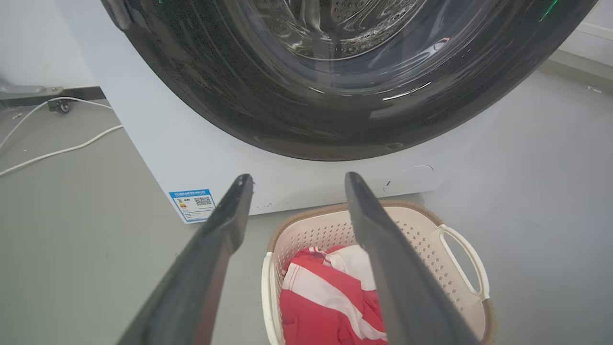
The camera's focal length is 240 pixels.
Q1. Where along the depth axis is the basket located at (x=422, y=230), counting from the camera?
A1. 43.1cm

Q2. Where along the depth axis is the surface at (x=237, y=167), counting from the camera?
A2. 40.4cm

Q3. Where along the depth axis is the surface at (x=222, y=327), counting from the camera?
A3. 41.0cm

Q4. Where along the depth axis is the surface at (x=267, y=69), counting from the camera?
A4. 27.6cm

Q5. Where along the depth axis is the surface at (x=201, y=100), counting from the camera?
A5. 26.4cm

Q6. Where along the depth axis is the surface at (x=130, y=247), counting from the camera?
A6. 50.3cm

